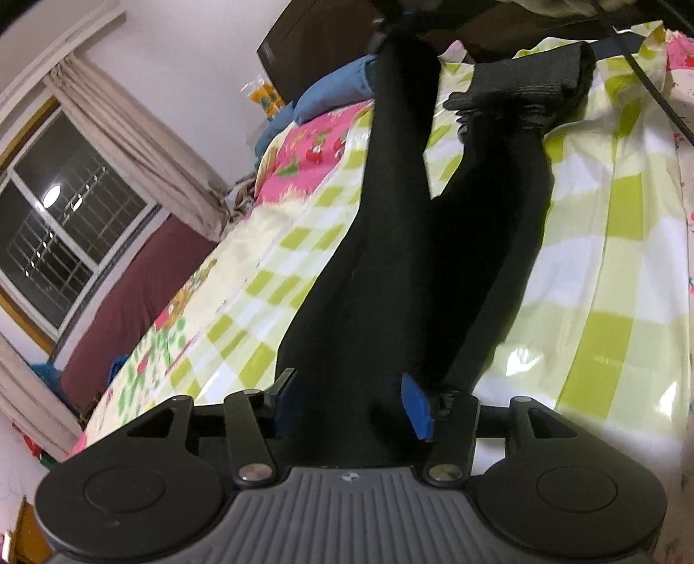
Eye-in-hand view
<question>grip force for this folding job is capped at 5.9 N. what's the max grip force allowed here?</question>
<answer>the grip force is capped at 5.9 N.</answer>
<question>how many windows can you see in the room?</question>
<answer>there is one window.</answer>
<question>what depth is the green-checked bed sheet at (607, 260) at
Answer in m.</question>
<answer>The z-distance from the camera to the green-checked bed sheet at (607, 260) is 0.15 meters.</answer>
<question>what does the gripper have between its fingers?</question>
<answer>it has a piece of black clothing that looks like a pair of pants.</answer>
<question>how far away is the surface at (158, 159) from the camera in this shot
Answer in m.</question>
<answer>The camera sees the surface at (158, 159) at a depth of 1.70 meters.</answer>
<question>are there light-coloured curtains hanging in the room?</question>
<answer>yes, there are.</answer>
